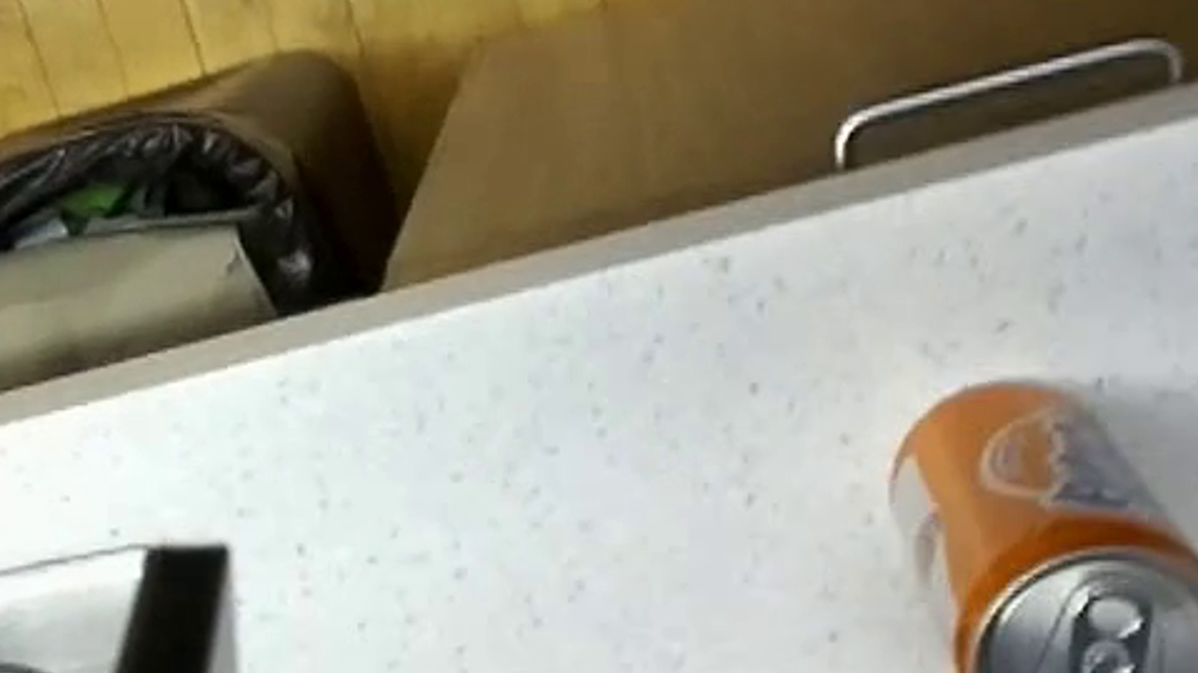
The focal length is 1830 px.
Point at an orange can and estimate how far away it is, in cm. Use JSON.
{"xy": [1074, 589], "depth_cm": 37.7}
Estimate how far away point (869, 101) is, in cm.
73.1
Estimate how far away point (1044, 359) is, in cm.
46.7
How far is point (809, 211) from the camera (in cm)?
46.7
